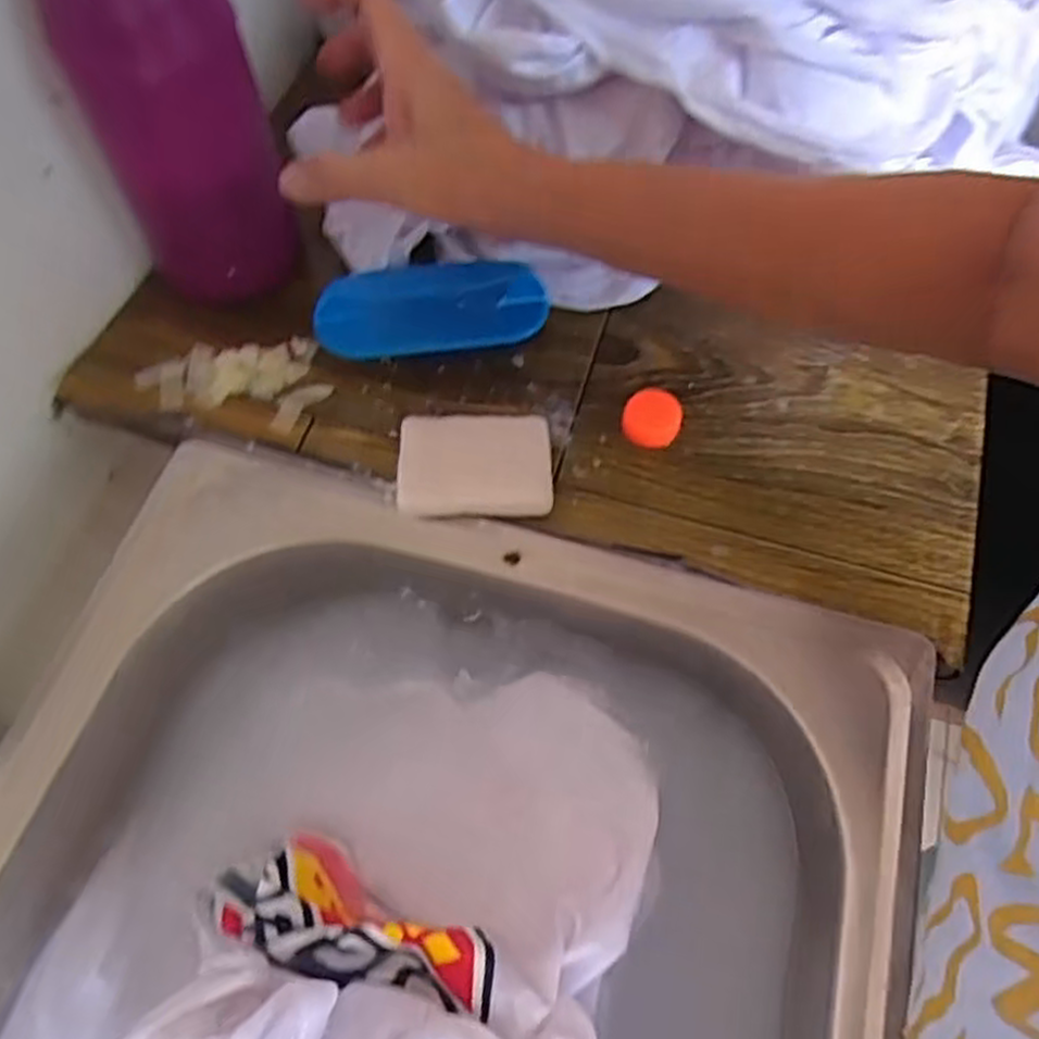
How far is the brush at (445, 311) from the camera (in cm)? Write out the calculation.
Edge pixels: (312, 322), (547, 296)
Actual size across the line of sight ≈ 13.5 cm
Size in the image = √((547 − 312)² + (322 − 296)²) = 236 px
Focal length ≈ 850 px
Distance = focal length × actual size ÷ size in the image = 850 × 13.5 ÷ 236 = 48.6 cm
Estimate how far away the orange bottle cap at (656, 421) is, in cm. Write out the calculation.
Edge pixels: (621, 418), (683, 418)
Actual size across the line of sight ≈ 3.5 cm
Size in the image = 683 − 621 = 62 px
Distance = focal length × actual size ÷ size in the image = 850 × 3.5 ÷ 62 = 48.0 cm
